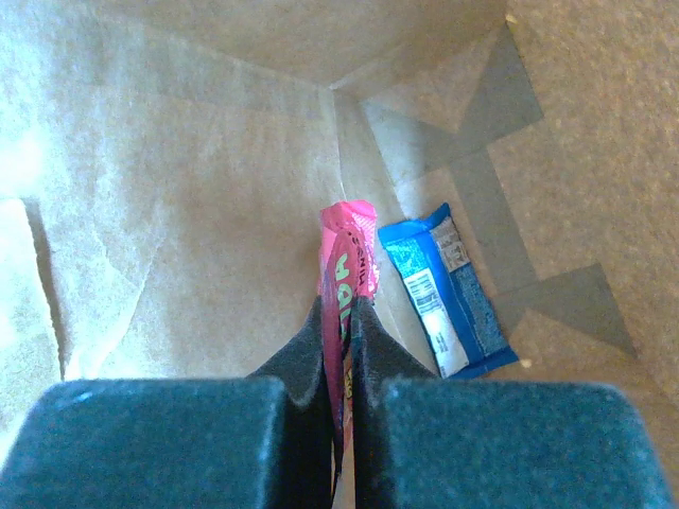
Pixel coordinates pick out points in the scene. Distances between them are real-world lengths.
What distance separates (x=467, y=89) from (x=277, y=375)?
0.966ft

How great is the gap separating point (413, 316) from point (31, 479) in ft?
0.95

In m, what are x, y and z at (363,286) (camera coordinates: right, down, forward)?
(0.005, 0.009, 0.135)

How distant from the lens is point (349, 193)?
299 mm

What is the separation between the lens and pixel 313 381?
0.08m

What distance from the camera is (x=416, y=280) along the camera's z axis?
0.30 meters

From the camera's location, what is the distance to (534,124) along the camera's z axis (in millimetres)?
292

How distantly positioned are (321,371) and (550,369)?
0.29 metres

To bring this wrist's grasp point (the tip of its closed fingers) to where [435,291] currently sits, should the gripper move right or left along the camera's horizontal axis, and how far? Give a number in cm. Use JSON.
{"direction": "right", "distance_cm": 6.7}

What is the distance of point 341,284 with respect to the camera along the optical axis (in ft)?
0.42

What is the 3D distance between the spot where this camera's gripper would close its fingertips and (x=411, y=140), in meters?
0.23

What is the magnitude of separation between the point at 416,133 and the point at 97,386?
330 millimetres

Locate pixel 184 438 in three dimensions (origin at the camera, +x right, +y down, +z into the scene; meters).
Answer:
(-0.012, 0.014, 0.032)

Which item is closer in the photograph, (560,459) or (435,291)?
(560,459)

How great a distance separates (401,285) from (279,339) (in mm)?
112

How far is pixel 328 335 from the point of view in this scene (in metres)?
0.10

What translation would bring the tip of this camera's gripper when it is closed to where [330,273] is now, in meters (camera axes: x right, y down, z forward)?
(-0.004, -0.012, -0.022)

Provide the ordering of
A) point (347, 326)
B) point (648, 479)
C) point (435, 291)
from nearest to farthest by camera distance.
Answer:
point (648, 479), point (347, 326), point (435, 291)

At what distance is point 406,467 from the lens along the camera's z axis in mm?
31

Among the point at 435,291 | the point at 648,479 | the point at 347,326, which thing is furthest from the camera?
the point at 435,291

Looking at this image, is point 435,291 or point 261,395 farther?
point 435,291

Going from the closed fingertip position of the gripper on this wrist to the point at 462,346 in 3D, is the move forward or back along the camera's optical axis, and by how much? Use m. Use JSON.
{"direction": "forward", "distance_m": 0.165}

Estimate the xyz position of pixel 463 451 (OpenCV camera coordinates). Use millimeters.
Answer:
(9, 14, 31)

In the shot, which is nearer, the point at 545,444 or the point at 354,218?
the point at 545,444

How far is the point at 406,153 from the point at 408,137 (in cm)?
1.3

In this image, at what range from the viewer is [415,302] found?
30.6 cm

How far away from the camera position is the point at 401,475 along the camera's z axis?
31mm
